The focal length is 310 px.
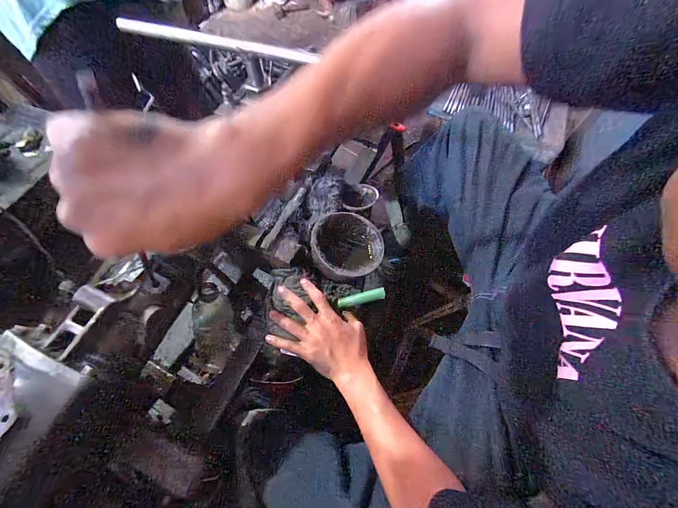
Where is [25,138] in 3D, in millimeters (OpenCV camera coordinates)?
(-1229, -455, 1204)

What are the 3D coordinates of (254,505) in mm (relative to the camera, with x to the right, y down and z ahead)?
(-166, 495, 605)

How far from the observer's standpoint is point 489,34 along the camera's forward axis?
0.785 ft

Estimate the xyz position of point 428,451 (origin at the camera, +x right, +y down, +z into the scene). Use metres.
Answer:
(0.109, 0.240, 0.373)

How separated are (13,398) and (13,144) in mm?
1386

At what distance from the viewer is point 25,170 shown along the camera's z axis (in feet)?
4.010

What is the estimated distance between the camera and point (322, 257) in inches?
20.65

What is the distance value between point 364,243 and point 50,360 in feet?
1.490

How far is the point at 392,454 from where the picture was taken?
37.0 centimetres

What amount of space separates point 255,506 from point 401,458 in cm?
41.5

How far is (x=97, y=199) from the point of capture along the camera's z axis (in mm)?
166

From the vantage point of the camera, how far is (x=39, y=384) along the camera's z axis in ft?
1.055

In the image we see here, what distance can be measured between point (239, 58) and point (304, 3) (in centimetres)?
235.9

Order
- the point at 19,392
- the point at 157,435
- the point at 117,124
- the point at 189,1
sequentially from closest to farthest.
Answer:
the point at 117,124 < the point at 19,392 < the point at 157,435 < the point at 189,1

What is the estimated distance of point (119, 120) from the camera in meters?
0.160

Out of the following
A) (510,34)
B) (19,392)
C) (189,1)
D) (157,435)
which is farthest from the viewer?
(189,1)

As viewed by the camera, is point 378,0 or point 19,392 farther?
point 378,0

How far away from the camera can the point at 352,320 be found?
0.503m

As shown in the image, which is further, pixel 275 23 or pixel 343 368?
pixel 275 23

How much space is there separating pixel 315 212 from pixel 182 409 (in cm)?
40.4

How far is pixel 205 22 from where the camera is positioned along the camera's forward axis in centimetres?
158.9

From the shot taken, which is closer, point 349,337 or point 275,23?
point 349,337

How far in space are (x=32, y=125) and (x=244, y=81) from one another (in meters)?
1.332
